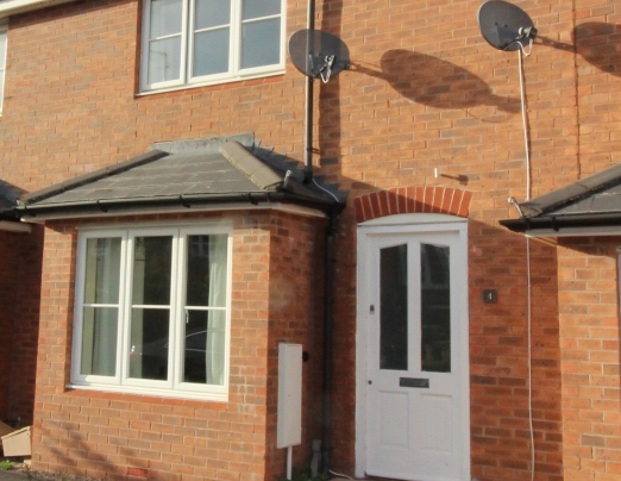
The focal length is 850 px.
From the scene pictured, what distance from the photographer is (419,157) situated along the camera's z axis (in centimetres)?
796

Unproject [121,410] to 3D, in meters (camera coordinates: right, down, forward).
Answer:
(-1.81, 1.63, 8.37)

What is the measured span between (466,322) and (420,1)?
3143mm

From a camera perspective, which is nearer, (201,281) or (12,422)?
(201,281)

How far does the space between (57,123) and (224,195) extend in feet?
13.4

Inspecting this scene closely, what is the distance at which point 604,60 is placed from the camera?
713cm

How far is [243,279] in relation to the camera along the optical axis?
7.71 metres

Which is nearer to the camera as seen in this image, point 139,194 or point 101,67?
point 139,194

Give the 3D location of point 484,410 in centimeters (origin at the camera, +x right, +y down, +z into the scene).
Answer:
(150, 144, 731)

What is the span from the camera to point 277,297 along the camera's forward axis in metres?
7.68

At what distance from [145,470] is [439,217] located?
11.9 ft

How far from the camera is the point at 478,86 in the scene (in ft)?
25.3

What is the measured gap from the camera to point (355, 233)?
26.9 ft

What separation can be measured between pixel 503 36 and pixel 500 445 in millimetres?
3506

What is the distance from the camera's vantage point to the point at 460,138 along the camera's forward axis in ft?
25.4

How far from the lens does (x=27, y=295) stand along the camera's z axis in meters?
10.5

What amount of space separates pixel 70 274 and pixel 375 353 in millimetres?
3316

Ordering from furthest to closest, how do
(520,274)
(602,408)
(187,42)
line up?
(187,42), (520,274), (602,408)

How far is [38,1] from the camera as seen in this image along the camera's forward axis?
1085 centimetres

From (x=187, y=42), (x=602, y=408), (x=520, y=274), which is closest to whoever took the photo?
(x=602, y=408)

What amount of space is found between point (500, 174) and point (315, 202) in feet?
5.62

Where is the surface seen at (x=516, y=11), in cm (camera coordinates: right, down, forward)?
(182, -202, 735)
